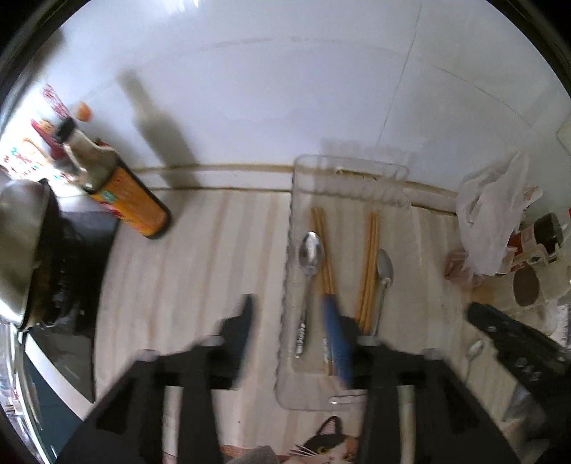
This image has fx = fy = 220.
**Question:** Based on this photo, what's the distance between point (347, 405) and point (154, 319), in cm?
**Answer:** 29.5 centimetres.

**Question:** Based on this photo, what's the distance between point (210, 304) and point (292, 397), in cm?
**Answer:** 16.5 centimetres.

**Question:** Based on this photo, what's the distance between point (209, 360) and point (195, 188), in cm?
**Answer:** 33.3 centimetres.

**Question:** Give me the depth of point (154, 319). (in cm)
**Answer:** 26.7 centimetres.

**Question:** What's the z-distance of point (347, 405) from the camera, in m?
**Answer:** 0.221 metres.

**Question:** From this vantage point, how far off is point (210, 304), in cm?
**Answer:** 27.5 centimetres.

